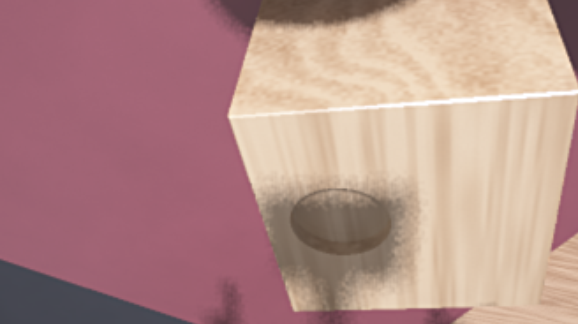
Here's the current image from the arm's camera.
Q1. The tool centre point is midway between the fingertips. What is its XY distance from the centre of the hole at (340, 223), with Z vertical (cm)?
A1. ~2 cm

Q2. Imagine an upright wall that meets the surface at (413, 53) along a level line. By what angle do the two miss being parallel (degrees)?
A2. ~0°

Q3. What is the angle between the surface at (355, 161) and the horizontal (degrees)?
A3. ~0°

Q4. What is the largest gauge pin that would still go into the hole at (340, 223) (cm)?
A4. ~3 cm

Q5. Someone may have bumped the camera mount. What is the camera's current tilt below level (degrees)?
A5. ~46°

